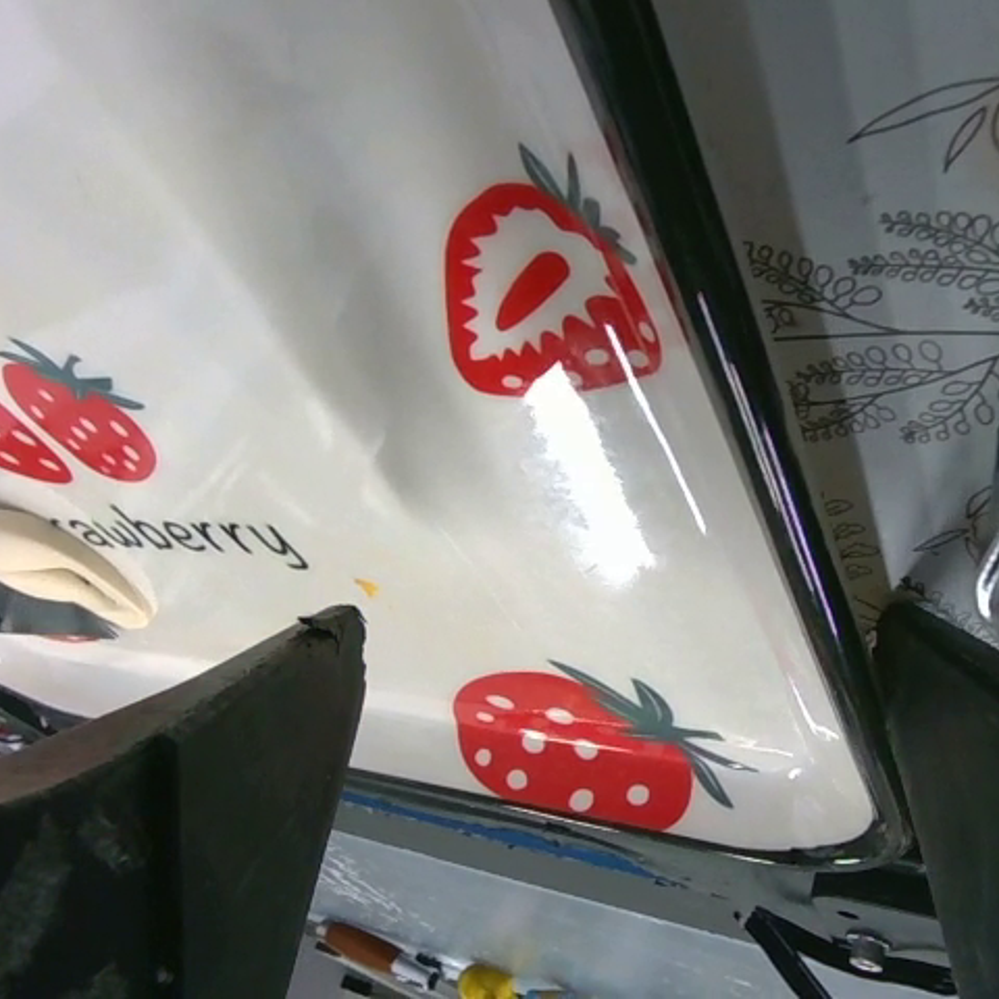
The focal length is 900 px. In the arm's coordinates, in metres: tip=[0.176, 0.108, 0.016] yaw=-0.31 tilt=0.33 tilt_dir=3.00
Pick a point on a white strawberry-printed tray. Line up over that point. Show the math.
White strawberry-printed tray: at (202, 269)
Spot straight below the gripper: (641, 564)
Offset right in the image ≈ -0.068 m
Offset up in the image ≈ 0.046 m
Image right, in the arm's axes = (cos(yaw), sin(yaw)) = (cos(-0.31), sin(-0.31)) = (0.952, -0.305)
Image up, in the arm's axes = (-sin(yaw), cos(yaw)) = (0.305, 0.952)
Move = offset right × image right + offset up × image up = -0.068 × (0.952, -0.305) + 0.046 × (0.305, 0.952) = (-0.051, 0.065) m
Goal = tip + move = (0.176, 0.108) + (-0.051, 0.065) = (0.125, 0.173) m
Distance to move = √((-0.051)² + 0.065²) = 0.083 m
Lined up to begin with (within 0.02 m)? 0.083 ≥ 0.02, so no
